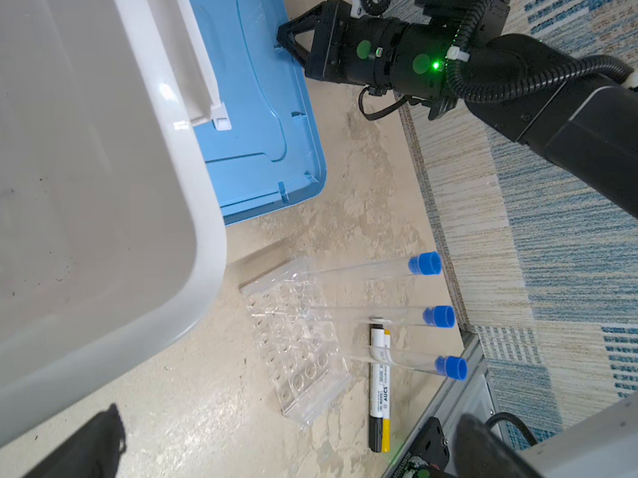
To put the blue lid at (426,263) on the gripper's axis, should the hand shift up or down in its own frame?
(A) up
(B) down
B
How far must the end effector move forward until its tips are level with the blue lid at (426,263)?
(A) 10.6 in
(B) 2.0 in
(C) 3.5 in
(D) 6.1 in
D
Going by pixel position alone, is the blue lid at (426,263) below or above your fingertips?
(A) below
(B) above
B
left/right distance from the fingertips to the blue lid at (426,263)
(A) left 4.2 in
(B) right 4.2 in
B
